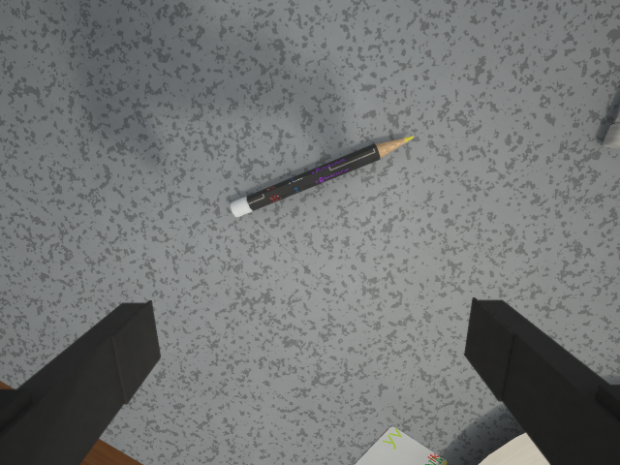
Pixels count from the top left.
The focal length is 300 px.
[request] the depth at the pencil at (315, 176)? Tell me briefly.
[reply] Roughly 0.179 metres.
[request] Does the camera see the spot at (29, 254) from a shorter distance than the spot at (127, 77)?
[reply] No
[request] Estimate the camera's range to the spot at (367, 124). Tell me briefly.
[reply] 0.180 metres or so.
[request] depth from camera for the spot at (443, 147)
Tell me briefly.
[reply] Around 0.181 metres.
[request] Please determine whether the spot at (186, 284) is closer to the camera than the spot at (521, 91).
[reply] No
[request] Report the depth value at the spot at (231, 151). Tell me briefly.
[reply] Its depth is about 0.187 metres.
